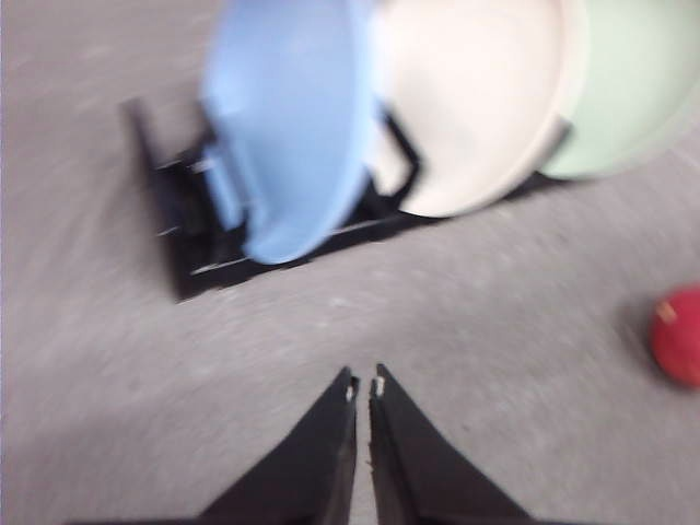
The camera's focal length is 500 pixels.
For the spot at pixel 346,444 versus the white plate at 470,104, the deeper object is the white plate at 470,104.
The pomegranate at 678,336 appears at a camera distance of 350 mm.
In the real scene, the white plate at 470,104 and the pomegranate at 678,336 are separated by 223 mm, point to point.
